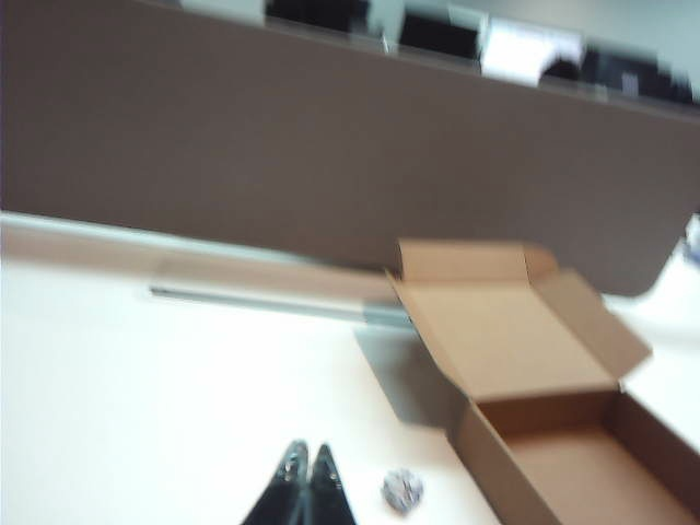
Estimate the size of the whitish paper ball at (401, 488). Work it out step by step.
Real span ≈ 3.4 cm
Opposite edges: (387, 474), (416, 503)
Span in the image = √((416 - 387)² + (503 - 474)²) = 41 px
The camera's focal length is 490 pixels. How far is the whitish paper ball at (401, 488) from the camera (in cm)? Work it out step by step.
Distance = focal length · real span / span in the image = 490 · 3.4 / 41 = 40.6 cm
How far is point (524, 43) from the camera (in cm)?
213.2
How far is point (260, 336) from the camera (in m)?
0.60
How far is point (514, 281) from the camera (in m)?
0.69
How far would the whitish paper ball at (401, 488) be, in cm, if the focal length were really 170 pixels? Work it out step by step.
Distance = focal length · real span / span in the image = 170 · 3.4 / 41 = 14.1 cm
